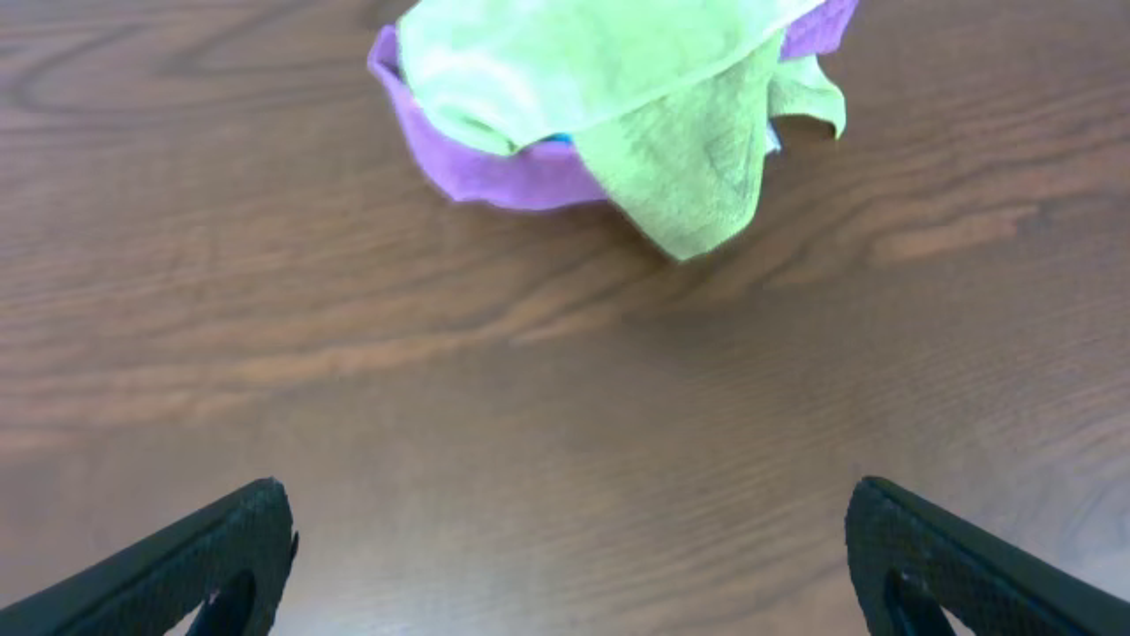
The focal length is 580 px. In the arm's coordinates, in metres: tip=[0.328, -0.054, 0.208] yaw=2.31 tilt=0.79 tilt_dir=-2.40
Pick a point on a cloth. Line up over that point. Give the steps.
Cloth: at (523, 71)
Going straight down, the gripper lands at: (560, 528)
Gap right in the picture ≈ -0.020 m
Gap up in the picture ≈ 0.211 m
Picture right, in the arm's axes = (cos(yaw), sin(yaw)) = (cos(2.31), sin(2.31)) = (-0.674, 0.739)
Picture up, in the arm's axes = (-sin(yaw), cos(yaw)) = (-0.739, -0.674)
Move = gap right · picture right + gap up · picture up = -0.020 · (-0.674, 0.739) + 0.211 · (-0.739, -0.674) = (-0.142, -0.157) m
Target = tip + move = (0.328, -0.054) + (-0.142, -0.157) = (0.186, -0.211) m
Distance to move = √((-0.142)² + (-0.157)²) = 0.212 m
Lined up already (within 0.02 m)? 0.212 ≥ 0.02, so no
